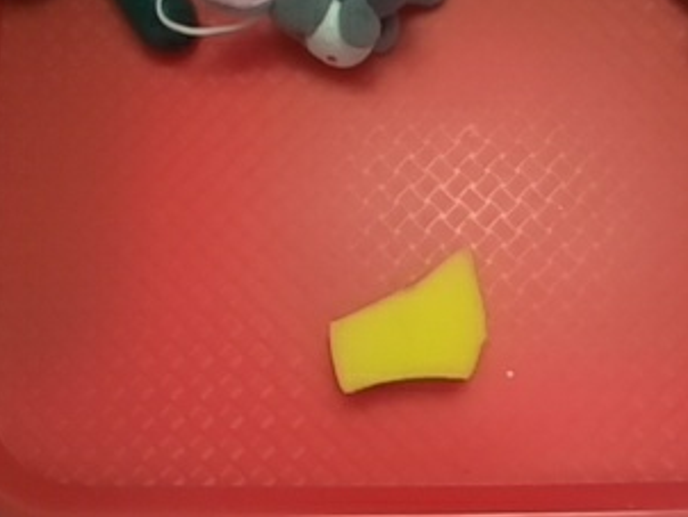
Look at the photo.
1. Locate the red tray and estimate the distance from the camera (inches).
(452, 472), 10.8 in
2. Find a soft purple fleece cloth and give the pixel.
Soft purple fleece cloth not found
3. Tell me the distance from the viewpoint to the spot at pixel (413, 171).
11.6 in
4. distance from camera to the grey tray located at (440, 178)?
Not in view
